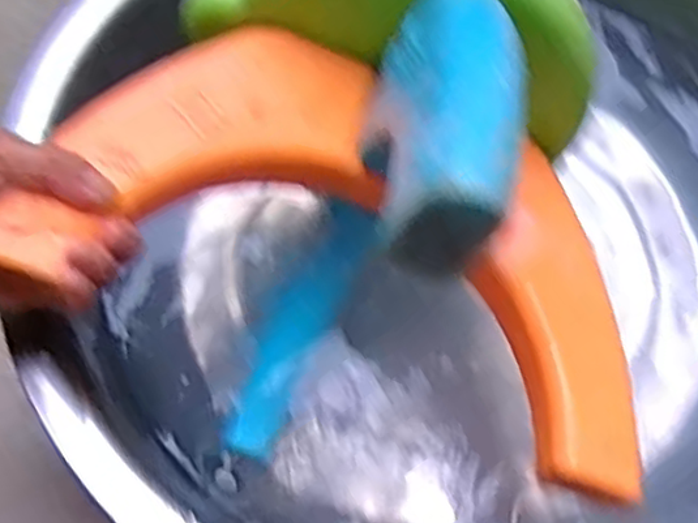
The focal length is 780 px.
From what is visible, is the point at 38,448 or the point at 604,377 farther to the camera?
the point at 38,448

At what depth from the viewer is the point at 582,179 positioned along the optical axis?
508 millimetres

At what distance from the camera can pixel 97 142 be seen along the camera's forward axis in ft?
1.266

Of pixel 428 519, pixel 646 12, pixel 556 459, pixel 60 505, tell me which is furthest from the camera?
pixel 646 12

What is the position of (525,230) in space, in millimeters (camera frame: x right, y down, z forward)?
(97, -17, 430)

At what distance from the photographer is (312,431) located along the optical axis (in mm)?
483

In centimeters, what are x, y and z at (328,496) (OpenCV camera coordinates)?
(-1.3, 14.2, 47.6)

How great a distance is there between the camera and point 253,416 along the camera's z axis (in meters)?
0.481

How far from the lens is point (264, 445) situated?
0.480 meters

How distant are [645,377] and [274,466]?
0.257m

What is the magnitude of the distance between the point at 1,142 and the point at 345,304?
8.54 inches

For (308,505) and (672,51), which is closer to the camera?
(308,505)

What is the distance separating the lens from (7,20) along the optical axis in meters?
0.821

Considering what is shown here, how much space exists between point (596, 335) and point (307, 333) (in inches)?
6.70

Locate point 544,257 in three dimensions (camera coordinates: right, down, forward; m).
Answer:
(0.108, -0.002, 0.432)

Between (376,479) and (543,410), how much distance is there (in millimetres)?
130

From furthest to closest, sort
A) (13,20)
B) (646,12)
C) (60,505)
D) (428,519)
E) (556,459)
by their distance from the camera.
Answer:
(13,20) > (646,12) > (60,505) > (428,519) > (556,459)

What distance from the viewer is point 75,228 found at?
0.351 meters

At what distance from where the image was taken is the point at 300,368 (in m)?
0.484

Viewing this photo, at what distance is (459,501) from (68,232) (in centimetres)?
27.8

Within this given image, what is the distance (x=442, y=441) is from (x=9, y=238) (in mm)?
279

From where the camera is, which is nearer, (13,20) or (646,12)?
(646,12)

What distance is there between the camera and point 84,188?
0.355 meters
